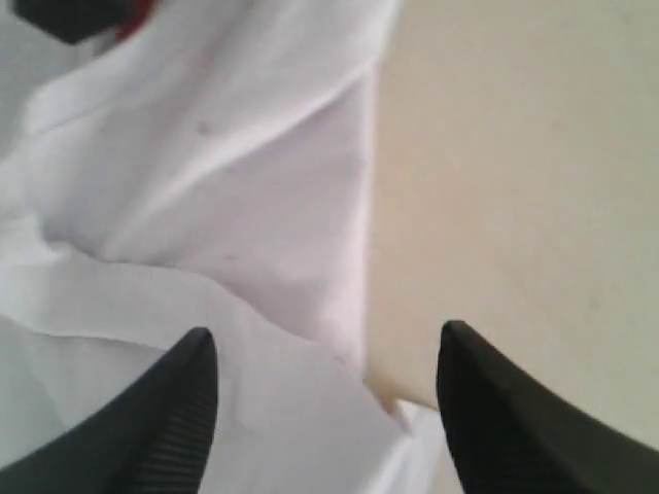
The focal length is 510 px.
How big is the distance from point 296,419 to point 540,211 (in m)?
0.17

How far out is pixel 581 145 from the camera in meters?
0.28

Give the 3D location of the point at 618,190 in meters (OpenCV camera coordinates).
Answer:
(0.165, -0.020, 0.291)

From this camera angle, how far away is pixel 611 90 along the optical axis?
281mm

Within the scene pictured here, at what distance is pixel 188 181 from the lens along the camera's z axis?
0.23 meters

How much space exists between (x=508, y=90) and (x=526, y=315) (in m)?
0.12

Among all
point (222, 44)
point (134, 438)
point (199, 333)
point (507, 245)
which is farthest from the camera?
point (507, 245)

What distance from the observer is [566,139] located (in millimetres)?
278

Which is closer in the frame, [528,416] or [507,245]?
[528,416]

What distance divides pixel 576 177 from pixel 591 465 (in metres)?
0.25

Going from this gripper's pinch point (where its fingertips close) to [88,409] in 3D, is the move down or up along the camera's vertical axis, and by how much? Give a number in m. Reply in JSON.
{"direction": "down", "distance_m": 0.050}

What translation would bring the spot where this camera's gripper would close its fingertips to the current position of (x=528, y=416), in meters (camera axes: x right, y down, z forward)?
(0.029, -0.004, -0.041)

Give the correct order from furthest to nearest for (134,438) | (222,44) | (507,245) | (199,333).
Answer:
(507,245) → (222,44) → (199,333) → (134,438)

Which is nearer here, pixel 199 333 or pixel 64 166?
pixel 199 333

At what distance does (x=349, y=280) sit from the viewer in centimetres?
25.8

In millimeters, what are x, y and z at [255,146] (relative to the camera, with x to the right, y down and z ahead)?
(-33, -37, 235)

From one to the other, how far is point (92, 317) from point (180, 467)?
0.521ft

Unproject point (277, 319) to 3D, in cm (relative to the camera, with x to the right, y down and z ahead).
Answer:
(-2.5, 4.6, 25.1)

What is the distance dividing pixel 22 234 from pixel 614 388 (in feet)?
1.09

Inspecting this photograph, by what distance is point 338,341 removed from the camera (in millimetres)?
262

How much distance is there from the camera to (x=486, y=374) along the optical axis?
0.302 ft

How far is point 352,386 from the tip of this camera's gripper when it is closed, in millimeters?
157

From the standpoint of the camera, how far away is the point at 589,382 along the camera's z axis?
30.7 cm

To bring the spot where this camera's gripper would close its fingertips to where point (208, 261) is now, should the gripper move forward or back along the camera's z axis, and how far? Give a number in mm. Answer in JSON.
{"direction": "forward", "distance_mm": 118}

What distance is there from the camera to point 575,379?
30.4cm

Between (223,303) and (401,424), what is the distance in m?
0.12

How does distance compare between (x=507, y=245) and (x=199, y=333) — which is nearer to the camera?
(x=199, y=333)
